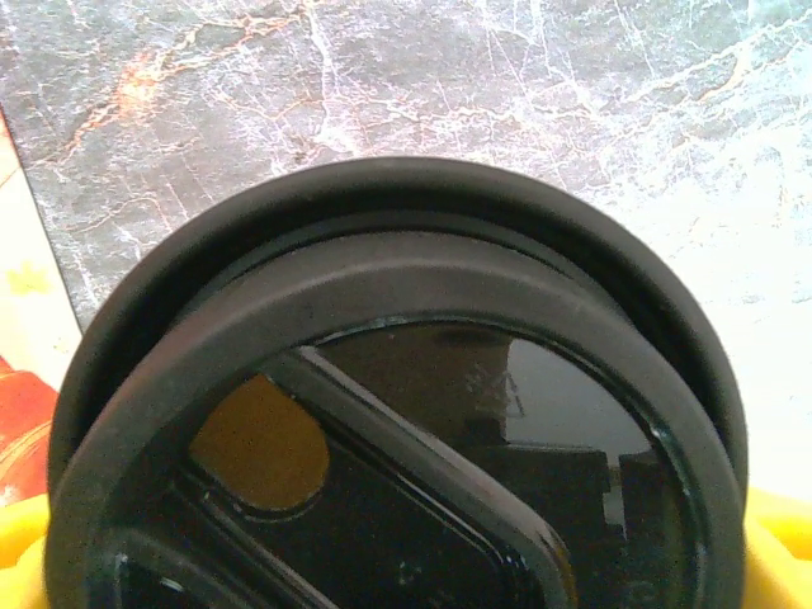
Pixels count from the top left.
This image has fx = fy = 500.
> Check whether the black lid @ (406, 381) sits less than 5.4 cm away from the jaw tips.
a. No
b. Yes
b. Yes
